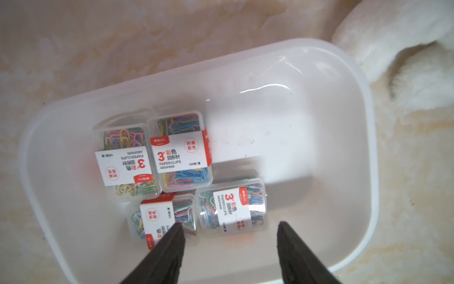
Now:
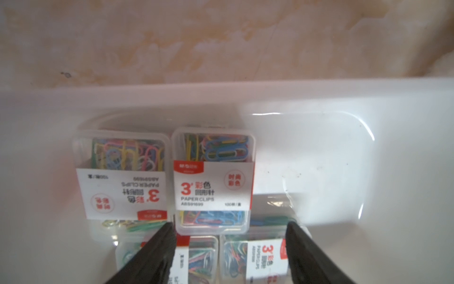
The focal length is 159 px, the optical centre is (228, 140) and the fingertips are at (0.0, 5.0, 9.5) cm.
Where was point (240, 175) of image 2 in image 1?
[194, 141]
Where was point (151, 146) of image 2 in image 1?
[137, 133]
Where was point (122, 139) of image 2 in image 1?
[118, 130]
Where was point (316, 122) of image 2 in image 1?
[254, 97]
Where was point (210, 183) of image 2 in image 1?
[175, 149]
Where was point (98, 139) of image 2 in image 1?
[106, 134]
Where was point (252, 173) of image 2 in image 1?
[202, 138]
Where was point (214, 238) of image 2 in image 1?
[192, 196]
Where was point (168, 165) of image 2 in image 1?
[147, 142]
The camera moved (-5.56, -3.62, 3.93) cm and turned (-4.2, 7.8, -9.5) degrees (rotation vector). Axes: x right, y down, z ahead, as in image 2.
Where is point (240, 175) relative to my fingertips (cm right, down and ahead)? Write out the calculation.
In image 1: (194, 141)
Lens distortion: small
Corrected for the turn = (194, 141) rotated by (4.2, -7.8, 9.5) degrees = (172, 121)
Disparity in x = 172 - 240 = -68 px
Pixels from centre = 172 - 228 = -56 px
Depth = (focal length × move right - pixels from centre × move ahead) / disparity = (159 × (-5.56) - (-56) × 3.93) / (-68) = (-884.04 - (-220.08)) / (-68) = -663.96 / (-68) = 9.8 cm
Right of the camera ≈ 0.7 cm
Down from the camera ≈ 2.0 cm
From the fingertips = (right, down, depth) - fingertips = (0.7, 2.0, 9.8) - (0.0, 5.0, 9.5) = (0.7, -3.0, 0.3) cm
Between the fingers? no
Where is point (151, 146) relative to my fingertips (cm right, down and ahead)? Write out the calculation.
In image 1: (137, 133)
Lens distortion: small
Corrected for the turn = (137, 133) rotated by (4.2, -7.8, 9.5) degrees = (108, 102)
Disparity in y = 102 - 146 = -44 px
Pixels from centre = 102 - 140 = -38 px
Depth = (focal length × move down - pixels from centre × move ahead) / disparity = (159 × (-3.62) - (-38) × 3.93) / (-44) = (-575.58 - (-149.34)) / (-44) = -426.24 / (-44) = 9.7 cm
Right of the camera = (x - centre x) × depth / focal length = (151 - 228) × 9.7 / 159 = -4.7 cm
Down from the camera = (y - centre y) × depth / focal length = (146 - 140) × 9.7 / 159 = 0.4 cm
From the fingertips = (right, down, depth) - fingertips = (-4.7, 0.4, 9.7) - (0.0, 5.0, 9.5) = (-4.7, -4.6, 0.2) cm
Between the fingers? no
